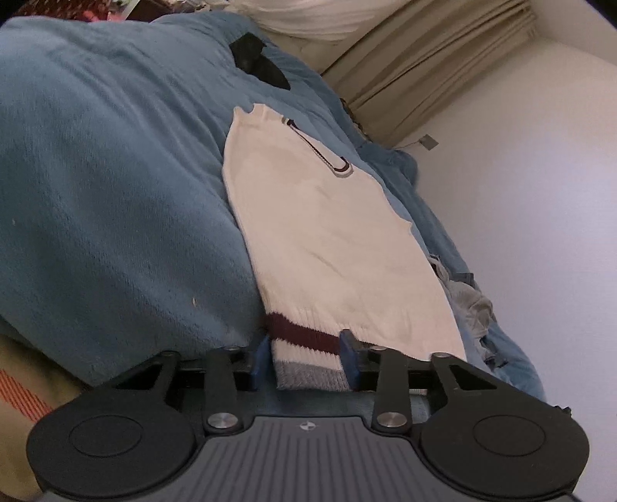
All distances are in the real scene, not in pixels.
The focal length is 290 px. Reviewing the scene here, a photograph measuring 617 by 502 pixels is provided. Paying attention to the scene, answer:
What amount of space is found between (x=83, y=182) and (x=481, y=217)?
155.7 cm

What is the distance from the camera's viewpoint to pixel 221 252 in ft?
0.472

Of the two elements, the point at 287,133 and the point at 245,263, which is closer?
the point at 245,263

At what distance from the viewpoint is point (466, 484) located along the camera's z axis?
0.035 meters

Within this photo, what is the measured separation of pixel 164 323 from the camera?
0.348 ft

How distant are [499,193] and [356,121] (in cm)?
112.6

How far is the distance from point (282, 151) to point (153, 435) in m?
0.425

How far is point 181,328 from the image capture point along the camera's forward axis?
0.366 ft

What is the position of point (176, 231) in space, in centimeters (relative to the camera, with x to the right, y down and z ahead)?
(-6.2, -1.7, 12.1)

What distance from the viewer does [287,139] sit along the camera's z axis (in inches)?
18.37

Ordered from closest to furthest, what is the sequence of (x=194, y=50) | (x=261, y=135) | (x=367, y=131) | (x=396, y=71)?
(x=261, y=135), (x=194, y=50), (x=396, y=71), (x=367, y=131)

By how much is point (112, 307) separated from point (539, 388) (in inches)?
40.40

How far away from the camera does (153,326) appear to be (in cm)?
10.2

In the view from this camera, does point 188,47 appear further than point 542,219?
No

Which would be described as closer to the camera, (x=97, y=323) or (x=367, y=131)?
(x=97, y=323)

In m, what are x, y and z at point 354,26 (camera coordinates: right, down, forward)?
(0.293, -1.560, 1.326)

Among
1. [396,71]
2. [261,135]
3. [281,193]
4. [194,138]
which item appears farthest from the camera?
[396,71]

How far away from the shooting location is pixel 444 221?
1434 mm

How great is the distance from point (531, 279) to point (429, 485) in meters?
1.342

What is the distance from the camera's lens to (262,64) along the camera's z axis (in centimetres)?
96.1

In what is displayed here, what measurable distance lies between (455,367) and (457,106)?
2236 millimetres

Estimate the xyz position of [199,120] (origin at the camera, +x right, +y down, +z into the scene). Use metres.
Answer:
(-0.121, -0.163, 0.267)

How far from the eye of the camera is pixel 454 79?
1568 millimetres
